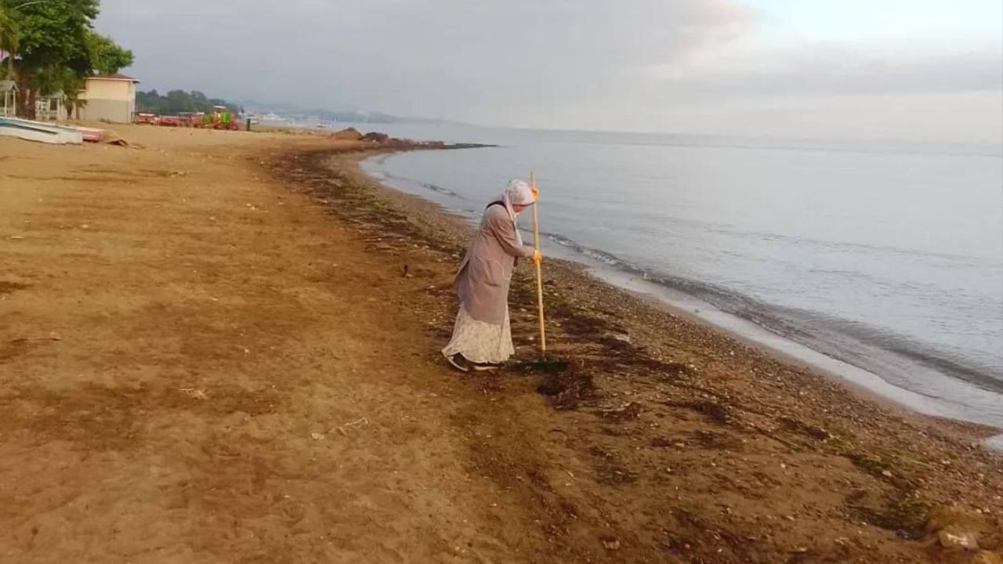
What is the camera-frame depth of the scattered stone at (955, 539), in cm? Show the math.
Edges: (937, 538), (977, 542)
True span across the view ≈ 23.0 cm
Span in pixels = √((977 − 937)² + (542 − 538)²) = 40 px
Focal length ≈ 810 px
Distance = focal length × true span ÷ span in pixels = 810 × 23.0 ÷ 40 = 465.8 cm
